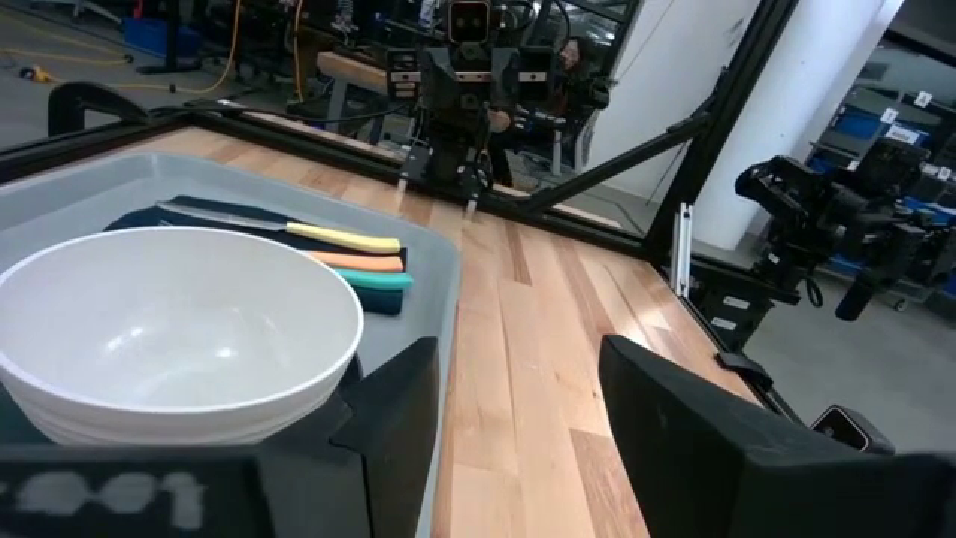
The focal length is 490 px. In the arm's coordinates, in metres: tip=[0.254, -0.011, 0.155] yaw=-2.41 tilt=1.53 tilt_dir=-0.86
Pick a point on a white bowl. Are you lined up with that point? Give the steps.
White bowl: at (181, 329)
Spot straight below the gripper: below the picture
Offset right in the picture ~ -0.150 m
Offset up in the picture ~ 0.148 m
Picture right, in the arm's axes = (cos(yaw), sin(yaw)) = (cos(-2.41), sin(-2.41)) = (-0.744, -0.668)
Picture up, in the arm's axes = (-sin(yaw), cos(yaw)) = (0.668, -0.744)
Move = offset right * picture right + offset up * picture up = -0.150 * (-0.744, -0.668) + 0.148 * (0.668, -0.744) = (0.210, -0.010) m
Target = tip + move = (0.254, -0.011) + (0.210, -0.010) = (0.464, -0.021) m
Length of the move = sqrt(0.210**2 + (-0.010)**2) = 0.210 m
Lined up (within 0.02 m)? 0.210 >= 0.02, so no
